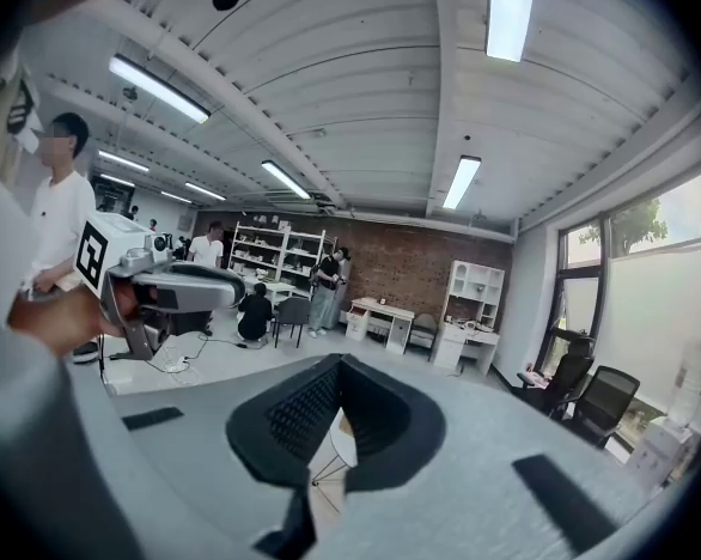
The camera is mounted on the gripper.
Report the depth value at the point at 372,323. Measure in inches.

It's 152.0 inches away.

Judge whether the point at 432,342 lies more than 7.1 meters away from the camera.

No

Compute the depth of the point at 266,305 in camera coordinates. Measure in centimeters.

About 225.2 centimeters.

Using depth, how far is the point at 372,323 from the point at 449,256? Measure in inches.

Approximately 83.4 inches.

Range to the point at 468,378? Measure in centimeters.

252.6 centimeters.

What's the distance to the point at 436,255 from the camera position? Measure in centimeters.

Its depth is about 355.0 centimeters.

